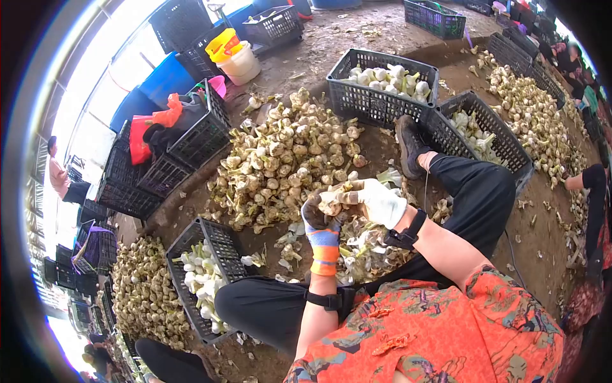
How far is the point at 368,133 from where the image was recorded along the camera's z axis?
0.822m

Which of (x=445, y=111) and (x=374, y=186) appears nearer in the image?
(x=374, y=186)

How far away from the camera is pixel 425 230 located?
329 mm

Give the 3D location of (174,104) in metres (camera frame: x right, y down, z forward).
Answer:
(-0.718, -0.452, 0.647)

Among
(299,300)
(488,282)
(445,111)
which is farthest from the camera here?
(445,111)

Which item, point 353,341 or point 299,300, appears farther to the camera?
point 299,300

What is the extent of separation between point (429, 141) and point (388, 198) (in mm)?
552

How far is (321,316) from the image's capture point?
1.135 ft

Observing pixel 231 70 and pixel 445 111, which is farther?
pixel 231 70

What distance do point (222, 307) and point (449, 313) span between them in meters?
0.437

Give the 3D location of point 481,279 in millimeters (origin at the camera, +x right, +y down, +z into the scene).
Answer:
(230, 117, 202)

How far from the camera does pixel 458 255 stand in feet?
0.941

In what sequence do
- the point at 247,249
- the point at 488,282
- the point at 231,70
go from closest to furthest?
the point at 488,282 → the point at 247,249 → the point at 231,70

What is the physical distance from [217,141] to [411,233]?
893 mm

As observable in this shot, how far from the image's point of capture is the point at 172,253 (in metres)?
0.632

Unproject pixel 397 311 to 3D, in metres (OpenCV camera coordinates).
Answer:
(0.115, 0.178, 0.261)

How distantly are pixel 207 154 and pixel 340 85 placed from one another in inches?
29.84

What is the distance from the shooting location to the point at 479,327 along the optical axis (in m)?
0.133

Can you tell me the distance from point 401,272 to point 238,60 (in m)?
1.241

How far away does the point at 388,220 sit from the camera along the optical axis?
0.354 m

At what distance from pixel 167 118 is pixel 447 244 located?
3.641ft

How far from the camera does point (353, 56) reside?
75.0 cm

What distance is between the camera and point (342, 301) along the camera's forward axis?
0.393 m
